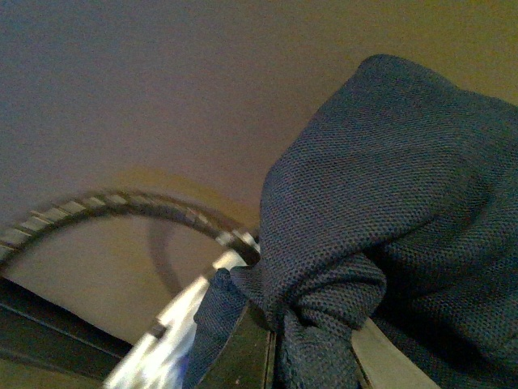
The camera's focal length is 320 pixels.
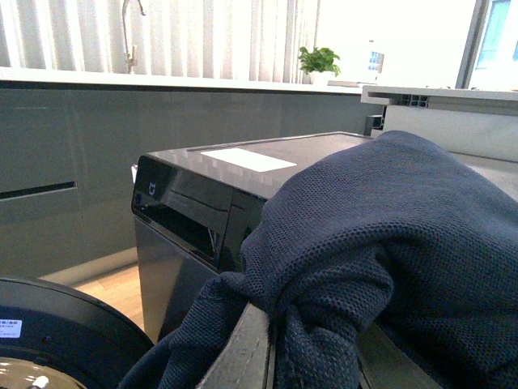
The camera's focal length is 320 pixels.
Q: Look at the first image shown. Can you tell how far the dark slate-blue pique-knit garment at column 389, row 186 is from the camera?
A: 78 millimetres
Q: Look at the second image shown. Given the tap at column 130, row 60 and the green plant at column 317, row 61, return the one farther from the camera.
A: the green plant
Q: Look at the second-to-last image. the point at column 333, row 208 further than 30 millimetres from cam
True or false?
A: true
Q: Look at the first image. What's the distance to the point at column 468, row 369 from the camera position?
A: 93 millimetres
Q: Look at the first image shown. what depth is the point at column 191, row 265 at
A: 234 millimetres
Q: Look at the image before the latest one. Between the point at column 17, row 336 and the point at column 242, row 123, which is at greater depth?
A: the point at column 17, row 336
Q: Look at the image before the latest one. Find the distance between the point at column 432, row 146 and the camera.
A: 84 millimetres
